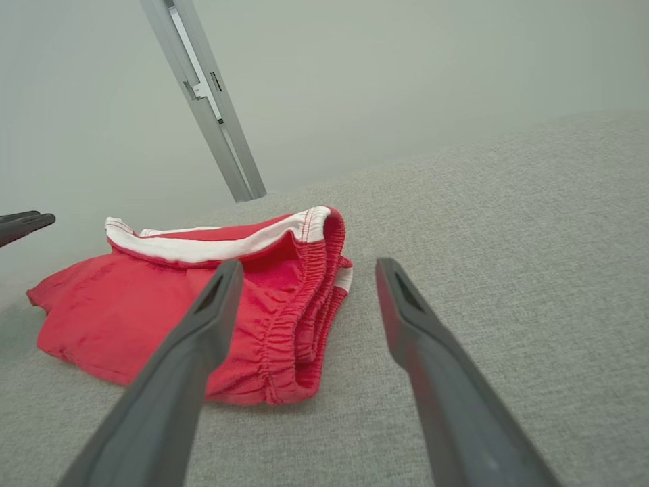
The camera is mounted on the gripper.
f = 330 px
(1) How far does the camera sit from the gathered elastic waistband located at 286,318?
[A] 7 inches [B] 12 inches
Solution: A
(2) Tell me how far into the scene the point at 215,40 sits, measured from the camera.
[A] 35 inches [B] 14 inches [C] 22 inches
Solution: C
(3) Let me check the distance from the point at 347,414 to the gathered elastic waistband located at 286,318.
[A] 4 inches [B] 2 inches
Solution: B
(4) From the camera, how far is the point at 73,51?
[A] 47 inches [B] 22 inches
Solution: B
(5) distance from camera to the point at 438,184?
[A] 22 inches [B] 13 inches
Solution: B
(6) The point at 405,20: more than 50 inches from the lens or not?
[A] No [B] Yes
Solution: A
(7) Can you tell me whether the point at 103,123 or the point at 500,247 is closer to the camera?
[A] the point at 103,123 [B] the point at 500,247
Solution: B
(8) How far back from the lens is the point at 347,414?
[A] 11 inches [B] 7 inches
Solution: B
